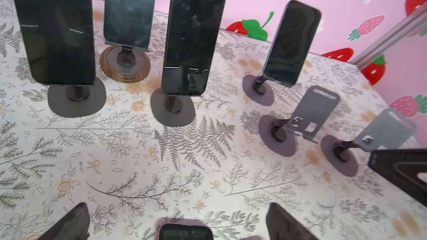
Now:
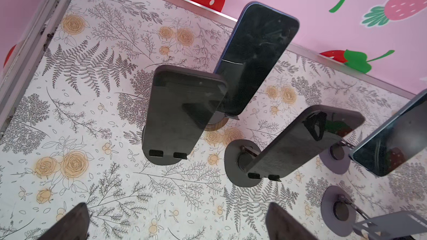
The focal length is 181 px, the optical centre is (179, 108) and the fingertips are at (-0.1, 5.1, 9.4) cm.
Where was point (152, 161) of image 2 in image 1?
[61, 114]
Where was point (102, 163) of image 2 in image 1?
out of view
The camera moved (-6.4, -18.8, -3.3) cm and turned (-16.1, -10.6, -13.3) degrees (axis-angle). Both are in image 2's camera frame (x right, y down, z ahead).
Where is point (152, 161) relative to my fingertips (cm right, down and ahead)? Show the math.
In image 1: (61, 114)
Lens distortion: small
Without the rotation = (61, 114) rotated by (16.1, 10.6, 13.3) degrees = (107, 42)
Disparity in y = 42 − 161 = -119 px
Pixels from centre = 42 − 108 = -66 px
Depth = (focal length × move down − pixels from centre × move ahead) ÷ disparity = (181 × (-18.8) − (-66) × (-3.3)) ÷ (-119) = (-3402.8 − 217.8) ÷ (-119) = -3620.6 ÷ (-119) = 30.4 cm
Right of the camera ≈ -4.4 cm
Down from the camera ≈ 8.3 cm
Offset = (right, down, depth) − fingertips = (-4.4, 8.3, 30.4) − (-0.1, 5.1, 9.4) = (-4.3, 3.2, 21.0) cm
Between the fingers? no
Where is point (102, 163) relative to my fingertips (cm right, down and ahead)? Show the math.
In image 1: out of view, so can't triangulate
Depth by eye ≈ 29.7 cm
Right of the camera ≈ -12.5 cm
Down from the camera ≈ 8.5 cm
Offset = (right, down, depth) − fingertips = (-12.5, 8.5, 29.7) − (-0.1, 5.1, 9.4) = (-12.4, 3.4, 20.3) cm
Between the fingers? no
